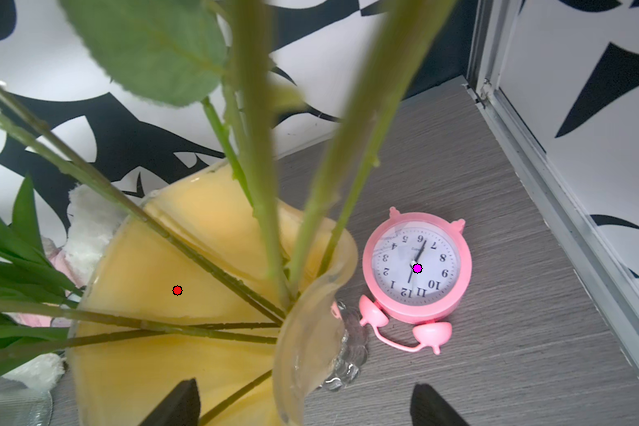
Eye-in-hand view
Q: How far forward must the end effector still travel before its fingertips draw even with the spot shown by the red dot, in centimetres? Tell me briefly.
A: Around 7.6 cm forward.
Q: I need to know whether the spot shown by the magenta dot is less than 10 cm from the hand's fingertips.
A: No
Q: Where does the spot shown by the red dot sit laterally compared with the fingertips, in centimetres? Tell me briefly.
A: Just about 8.7 cm left.
